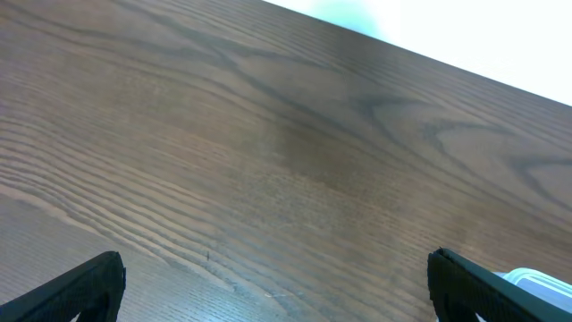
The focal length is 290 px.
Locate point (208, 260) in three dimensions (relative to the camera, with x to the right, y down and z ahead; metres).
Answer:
(-0.085, 0.107, 0.311)

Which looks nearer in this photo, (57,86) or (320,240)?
(320,240)

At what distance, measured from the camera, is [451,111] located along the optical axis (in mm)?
363

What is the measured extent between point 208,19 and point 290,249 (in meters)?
0.32

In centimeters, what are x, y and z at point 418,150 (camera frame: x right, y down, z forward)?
(15.7, -1.3, 34.8)

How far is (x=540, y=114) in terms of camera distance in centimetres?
36.4

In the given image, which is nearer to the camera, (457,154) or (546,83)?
(457,154)

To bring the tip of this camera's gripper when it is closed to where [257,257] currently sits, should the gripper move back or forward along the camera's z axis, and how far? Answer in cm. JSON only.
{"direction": "forward", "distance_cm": 21.8}

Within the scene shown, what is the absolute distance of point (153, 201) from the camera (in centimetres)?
32.5

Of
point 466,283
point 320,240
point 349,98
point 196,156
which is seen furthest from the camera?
point 349,98

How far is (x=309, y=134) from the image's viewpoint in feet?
1.15

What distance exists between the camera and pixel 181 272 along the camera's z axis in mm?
307

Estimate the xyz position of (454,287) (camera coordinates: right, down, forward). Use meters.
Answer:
(0.043, 0.033, 0.075)

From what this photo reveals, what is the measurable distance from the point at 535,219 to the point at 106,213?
0.49m

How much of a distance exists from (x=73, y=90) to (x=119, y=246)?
203mm

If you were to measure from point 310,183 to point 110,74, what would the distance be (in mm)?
286

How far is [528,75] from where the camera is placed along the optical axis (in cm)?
37.5

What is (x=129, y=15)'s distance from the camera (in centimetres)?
38.7

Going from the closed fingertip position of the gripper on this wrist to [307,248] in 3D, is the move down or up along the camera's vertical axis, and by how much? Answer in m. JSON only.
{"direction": "down", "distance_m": 0.061}

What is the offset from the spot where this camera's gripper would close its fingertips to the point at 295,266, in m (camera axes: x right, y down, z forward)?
(0.009, 0.080, 0.216)

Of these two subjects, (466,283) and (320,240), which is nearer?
(466,283)

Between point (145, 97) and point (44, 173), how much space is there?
143mm

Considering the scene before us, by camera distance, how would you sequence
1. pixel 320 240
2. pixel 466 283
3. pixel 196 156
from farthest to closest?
1. pixel 196 156
2. pixel 320 240
3. pixel 466 283

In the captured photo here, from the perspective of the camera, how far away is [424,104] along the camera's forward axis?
1.195ft

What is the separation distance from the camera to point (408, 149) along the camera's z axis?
13.71 inches

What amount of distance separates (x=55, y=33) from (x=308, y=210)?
40.1 cm

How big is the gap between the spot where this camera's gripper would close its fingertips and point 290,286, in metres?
0.23
